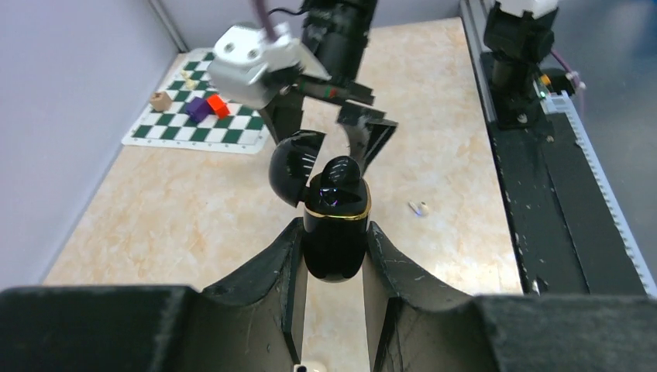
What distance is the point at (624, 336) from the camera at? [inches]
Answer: 1.2 inches
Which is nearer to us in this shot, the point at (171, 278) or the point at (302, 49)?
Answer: the point at (302, 49)
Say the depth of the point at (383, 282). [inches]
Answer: 3.2 inches
